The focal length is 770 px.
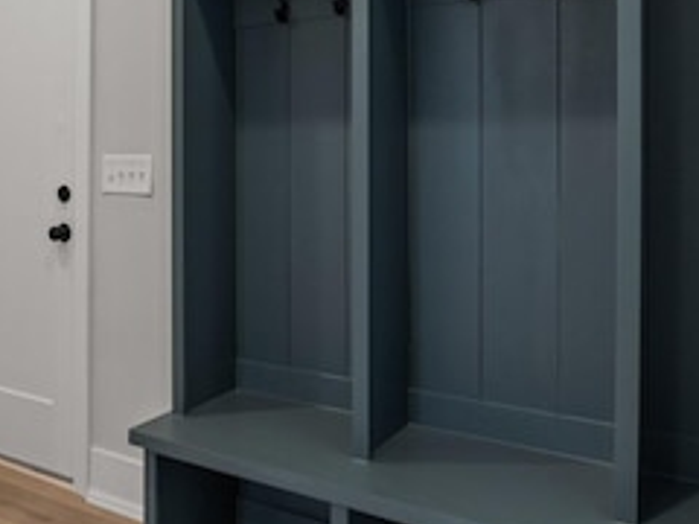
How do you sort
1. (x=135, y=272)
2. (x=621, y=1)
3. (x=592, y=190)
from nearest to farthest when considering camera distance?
1. (x=621, y=1)
2. (x=592, y=190)
3. (x=135, y=272)

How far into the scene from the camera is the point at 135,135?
92.1 inches

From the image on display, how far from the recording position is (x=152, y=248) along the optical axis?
2.36 metres

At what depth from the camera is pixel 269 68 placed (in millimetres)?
2086

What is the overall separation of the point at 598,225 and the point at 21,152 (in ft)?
6.36

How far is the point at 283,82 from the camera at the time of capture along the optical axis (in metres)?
2.08

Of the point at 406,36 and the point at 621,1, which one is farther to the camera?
the point at 406,36

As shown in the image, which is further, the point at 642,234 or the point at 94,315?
the point at 94,315

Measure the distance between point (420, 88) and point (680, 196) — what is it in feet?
1.98

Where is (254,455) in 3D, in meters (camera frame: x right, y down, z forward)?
(-0.22, 0.42, 1.77)

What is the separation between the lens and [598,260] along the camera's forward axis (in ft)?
5.91

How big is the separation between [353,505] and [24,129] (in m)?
1.80

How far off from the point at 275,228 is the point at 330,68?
18.3 inches

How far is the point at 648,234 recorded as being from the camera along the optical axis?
1744 mm

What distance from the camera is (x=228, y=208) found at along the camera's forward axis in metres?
2.14

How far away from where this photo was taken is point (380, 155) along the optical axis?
1.77 meters

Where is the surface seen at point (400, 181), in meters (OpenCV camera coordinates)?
(0.11, -0.20, 1.89)

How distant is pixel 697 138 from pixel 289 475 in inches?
43.0

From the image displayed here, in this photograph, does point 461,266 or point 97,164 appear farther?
point 97,164

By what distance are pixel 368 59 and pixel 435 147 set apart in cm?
32

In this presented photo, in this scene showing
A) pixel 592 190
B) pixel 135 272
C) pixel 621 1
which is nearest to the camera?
pixel 621 1

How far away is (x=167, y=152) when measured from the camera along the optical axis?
2273 millimetres

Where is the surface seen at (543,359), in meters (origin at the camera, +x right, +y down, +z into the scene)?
(0.41, 0.20, 1.87)
